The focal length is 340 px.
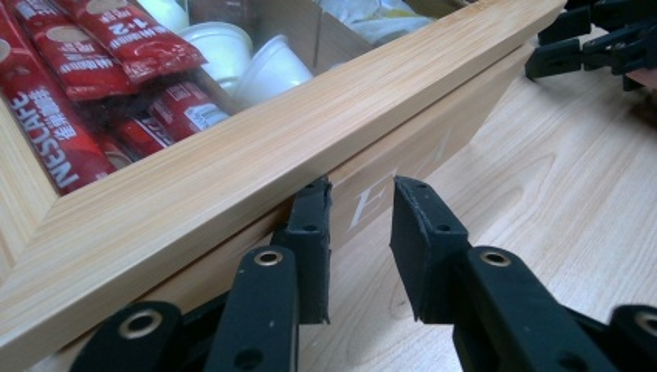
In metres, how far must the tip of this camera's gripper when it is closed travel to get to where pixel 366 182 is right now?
0.01

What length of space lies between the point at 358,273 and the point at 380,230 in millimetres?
29

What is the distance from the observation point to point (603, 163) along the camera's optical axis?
241mm

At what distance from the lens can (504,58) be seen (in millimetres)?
162

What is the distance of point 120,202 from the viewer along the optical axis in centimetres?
6.6

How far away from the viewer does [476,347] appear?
0.07 meters

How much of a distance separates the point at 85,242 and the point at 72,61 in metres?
0.09

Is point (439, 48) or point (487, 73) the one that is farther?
point (487, 73)

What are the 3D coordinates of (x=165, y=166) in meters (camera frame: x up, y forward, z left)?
(0.004, 0.073, 0.036)

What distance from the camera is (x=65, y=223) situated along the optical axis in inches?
2.46

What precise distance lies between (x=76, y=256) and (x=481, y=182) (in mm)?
212

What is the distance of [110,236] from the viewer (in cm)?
6.2

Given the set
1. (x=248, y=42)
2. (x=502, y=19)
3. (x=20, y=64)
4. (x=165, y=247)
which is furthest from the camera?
(x=248, y=42)

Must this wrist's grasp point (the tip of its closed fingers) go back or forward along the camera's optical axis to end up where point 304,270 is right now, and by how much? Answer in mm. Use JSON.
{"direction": "back", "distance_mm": 39}

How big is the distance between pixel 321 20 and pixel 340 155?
10.8cm

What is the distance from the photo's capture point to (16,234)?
0.197ft

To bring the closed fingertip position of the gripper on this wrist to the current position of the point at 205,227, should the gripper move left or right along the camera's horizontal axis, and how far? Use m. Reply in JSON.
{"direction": "left", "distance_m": 0.034}

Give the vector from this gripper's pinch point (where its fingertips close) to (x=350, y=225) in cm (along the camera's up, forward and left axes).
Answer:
(-1.1, 4.6, -0.1)

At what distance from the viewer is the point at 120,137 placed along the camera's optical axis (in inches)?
4.97

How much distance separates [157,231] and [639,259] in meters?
0.26

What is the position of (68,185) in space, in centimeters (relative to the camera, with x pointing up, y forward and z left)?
(0.0, 9.5, 7.4)

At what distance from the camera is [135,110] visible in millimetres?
126

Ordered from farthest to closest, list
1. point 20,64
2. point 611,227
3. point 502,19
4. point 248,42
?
1. point 611,227
2. point 248,42
3. point 502,19
4. point 20,64

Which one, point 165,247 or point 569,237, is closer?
point 165,247

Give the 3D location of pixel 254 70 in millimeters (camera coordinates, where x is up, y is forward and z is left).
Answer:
(57, 166, 36)

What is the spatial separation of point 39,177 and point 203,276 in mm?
45

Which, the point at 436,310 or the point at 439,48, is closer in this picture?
the point at 436,310
